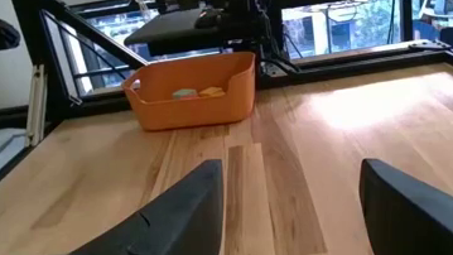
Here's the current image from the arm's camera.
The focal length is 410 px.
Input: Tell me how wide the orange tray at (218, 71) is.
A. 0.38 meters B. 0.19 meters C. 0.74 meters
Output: B
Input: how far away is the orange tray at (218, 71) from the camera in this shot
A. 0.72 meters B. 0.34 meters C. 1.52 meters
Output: A
